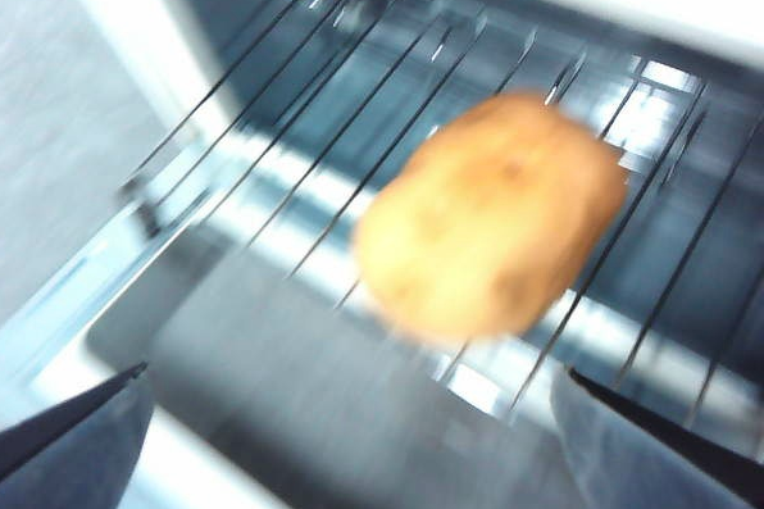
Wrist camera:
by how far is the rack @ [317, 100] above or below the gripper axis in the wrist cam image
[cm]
Up by 4.4 cm
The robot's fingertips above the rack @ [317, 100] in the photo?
No
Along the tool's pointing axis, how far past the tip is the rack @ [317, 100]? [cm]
19.9 cm
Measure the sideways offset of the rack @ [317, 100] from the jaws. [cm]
Left by 2.4 cm
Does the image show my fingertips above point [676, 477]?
Yes
